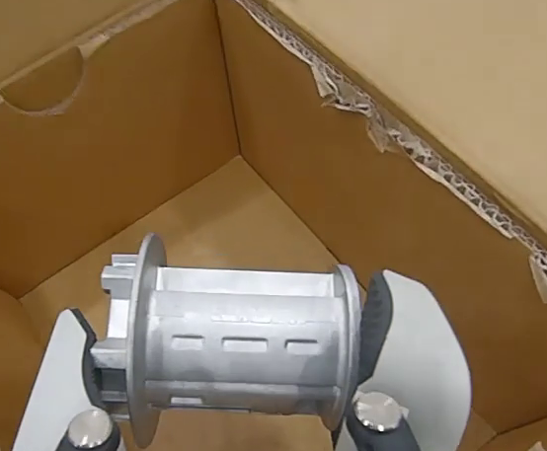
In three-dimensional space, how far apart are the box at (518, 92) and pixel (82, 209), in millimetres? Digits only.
283
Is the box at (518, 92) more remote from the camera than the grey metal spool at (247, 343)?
yes
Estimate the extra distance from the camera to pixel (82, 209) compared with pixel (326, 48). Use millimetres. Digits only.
102
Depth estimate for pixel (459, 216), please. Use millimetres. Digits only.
220
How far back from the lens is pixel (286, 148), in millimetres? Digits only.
333
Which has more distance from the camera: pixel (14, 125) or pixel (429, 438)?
pixel (14, 125)
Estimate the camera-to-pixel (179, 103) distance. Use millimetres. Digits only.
344
